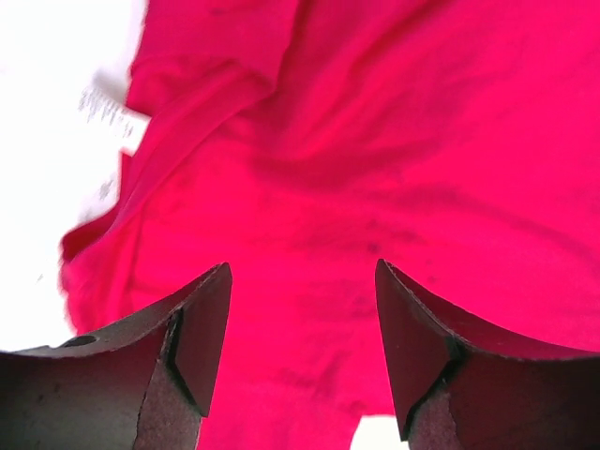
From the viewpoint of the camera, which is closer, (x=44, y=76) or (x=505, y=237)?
(x=44, y=76)

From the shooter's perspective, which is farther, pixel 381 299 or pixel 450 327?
pixel 381 299

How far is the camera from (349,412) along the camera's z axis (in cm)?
30.9

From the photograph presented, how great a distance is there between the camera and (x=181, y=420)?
92mm

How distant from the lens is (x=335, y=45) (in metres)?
0.209

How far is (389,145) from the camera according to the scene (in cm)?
23.0

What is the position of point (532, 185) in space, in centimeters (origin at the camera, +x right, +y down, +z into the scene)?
(15.2, -2.8, 24.5)

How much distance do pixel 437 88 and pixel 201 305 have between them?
19.0 cm

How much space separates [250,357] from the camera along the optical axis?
0.921 feet

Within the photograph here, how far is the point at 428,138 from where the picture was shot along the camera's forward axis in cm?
23.0

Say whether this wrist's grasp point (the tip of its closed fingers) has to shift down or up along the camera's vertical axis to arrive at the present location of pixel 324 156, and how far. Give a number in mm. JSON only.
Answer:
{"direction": "up", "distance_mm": 63}

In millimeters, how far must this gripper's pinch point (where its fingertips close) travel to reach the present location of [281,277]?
111

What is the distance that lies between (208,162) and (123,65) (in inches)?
2.81

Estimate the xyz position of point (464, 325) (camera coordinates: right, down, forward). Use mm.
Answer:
(37, 23, 85)

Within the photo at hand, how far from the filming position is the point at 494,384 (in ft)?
0.186

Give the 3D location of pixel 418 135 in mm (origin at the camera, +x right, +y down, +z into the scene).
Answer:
(71, -57, 229)

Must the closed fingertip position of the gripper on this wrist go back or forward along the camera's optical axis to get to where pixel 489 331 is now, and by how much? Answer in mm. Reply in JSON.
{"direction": "back", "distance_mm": 68}

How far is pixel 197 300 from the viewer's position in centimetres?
10.5

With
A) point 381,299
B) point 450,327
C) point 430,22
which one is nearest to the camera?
point 450,327

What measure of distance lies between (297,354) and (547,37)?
0.267m

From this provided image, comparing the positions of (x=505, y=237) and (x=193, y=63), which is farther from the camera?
(x=505, y=237)

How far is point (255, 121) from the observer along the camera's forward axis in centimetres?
22.1

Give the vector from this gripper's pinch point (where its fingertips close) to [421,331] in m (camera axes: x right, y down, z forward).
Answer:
(0.031, 0.008, -0.057)

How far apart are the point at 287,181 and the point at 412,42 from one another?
109mm

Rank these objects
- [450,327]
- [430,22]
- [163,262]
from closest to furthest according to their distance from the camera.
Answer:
[450,327] < [430,22] < [163,262]

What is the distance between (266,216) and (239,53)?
98 mm

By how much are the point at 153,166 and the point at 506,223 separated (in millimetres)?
239
